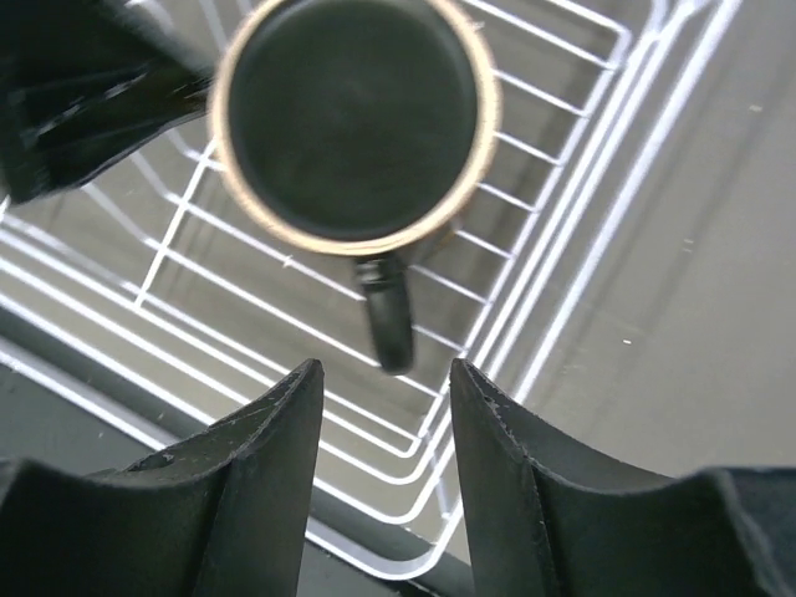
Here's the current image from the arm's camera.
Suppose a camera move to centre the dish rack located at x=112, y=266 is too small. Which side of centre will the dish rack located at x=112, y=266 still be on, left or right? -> left
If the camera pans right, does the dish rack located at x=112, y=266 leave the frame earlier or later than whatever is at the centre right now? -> earlier
